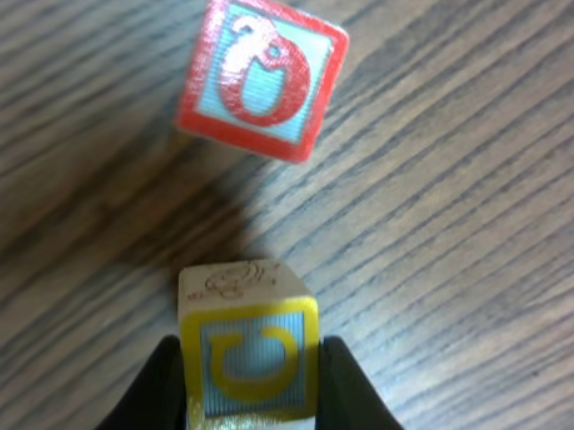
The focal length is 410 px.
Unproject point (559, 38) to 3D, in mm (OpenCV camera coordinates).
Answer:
(81, -53, 130)

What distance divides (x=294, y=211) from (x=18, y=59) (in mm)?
85

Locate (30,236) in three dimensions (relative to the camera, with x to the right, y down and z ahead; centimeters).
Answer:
(-7.2, 0.6, 10.7)

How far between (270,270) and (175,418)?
0.145 ft

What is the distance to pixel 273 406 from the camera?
89mm

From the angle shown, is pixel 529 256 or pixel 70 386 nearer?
pixel 70 386

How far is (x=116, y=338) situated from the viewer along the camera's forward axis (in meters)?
0.12

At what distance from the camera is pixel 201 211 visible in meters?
0.12

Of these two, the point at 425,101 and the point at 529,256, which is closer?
the point at 425,101

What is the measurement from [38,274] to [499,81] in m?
0.15

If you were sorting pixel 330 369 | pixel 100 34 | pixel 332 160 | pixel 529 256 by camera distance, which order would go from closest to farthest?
1. pixel 330 369
2. pixel 100 34
3. pixel 332 160
4. pixel 529 256

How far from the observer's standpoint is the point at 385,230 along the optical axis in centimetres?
13.1

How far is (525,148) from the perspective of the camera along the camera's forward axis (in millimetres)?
136

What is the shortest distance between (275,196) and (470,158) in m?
0.06

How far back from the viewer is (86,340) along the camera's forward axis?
117 mm

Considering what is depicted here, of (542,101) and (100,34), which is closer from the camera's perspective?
(100,34)

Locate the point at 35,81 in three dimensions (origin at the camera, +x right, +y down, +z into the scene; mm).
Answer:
(-65, -35, 99)

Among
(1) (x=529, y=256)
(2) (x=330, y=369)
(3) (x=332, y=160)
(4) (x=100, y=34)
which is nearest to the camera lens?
(2) (x=330, y=369)

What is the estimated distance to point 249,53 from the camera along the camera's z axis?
0.266ft

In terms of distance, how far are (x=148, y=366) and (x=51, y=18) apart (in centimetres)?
8.8

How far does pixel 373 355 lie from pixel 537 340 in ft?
0.20

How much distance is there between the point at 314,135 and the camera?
3.45 inches

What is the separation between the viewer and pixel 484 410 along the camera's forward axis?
15.8cm
